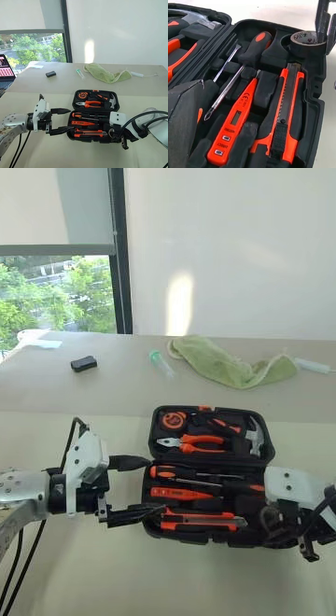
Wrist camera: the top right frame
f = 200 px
the long screwdrivers at (256, 49) depth (from camera):
10.3 in
the small red-orange screwdriver at (231, 124) span across:
0.7 in
the utility knife at (284, 114) → the long screwdrivers at (256, 49) length:
4.1 in
